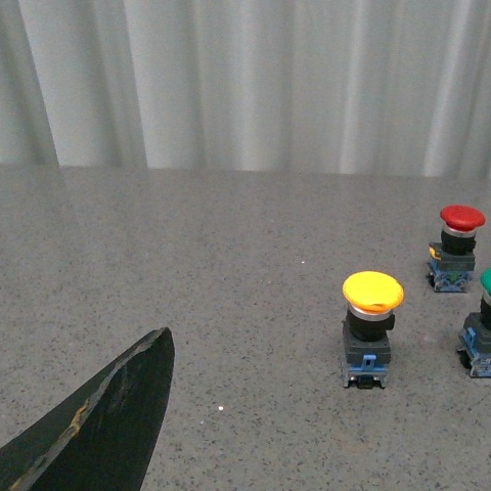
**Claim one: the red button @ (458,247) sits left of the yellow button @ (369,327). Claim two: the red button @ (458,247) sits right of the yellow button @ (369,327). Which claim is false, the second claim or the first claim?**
the first claim

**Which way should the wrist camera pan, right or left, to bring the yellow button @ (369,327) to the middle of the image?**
right

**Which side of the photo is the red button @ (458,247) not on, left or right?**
left

